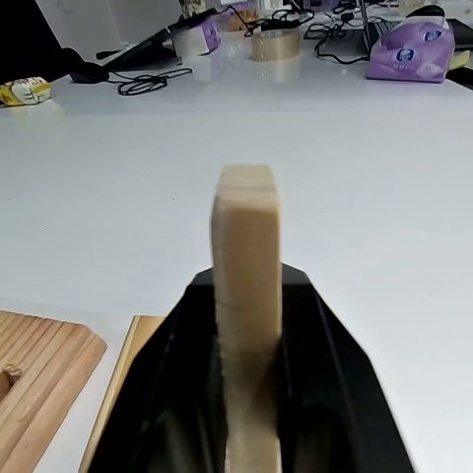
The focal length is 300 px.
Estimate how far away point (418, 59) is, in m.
0.46
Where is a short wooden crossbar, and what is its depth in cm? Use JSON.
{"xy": [244, 237], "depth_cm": 5.7}
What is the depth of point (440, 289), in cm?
19.2
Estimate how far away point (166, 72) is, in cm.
69.6
